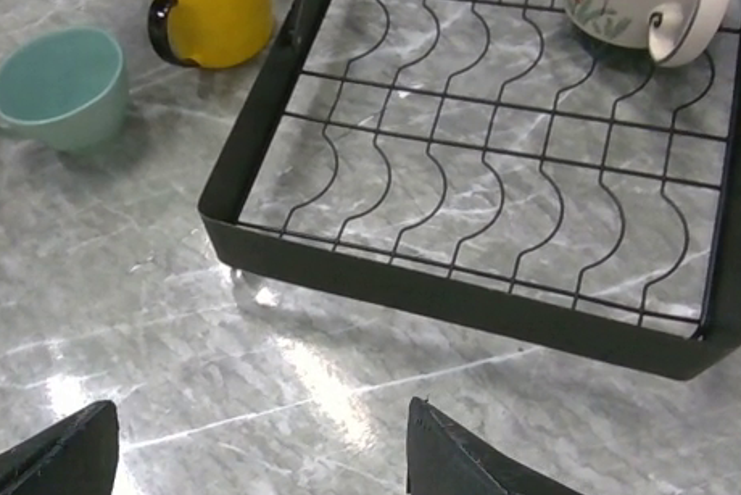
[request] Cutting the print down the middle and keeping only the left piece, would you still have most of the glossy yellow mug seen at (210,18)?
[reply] yes
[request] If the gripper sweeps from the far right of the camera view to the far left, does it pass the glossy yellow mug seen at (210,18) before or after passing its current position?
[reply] after
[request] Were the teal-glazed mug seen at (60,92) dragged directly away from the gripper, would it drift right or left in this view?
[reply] left
